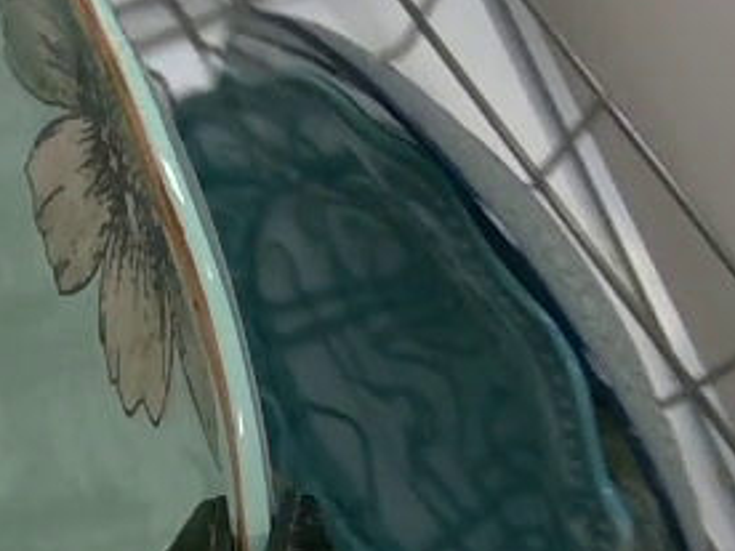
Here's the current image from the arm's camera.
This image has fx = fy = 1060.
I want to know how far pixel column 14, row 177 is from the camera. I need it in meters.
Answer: 0.196 m.
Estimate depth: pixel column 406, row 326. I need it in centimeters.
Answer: 25.7 cm.
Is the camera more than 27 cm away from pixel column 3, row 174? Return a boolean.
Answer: False
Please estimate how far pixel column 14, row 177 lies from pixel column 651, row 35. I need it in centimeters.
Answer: 35.7 cm.
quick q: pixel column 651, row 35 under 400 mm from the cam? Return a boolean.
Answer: False
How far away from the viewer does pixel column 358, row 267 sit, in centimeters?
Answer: 26.2 cm.
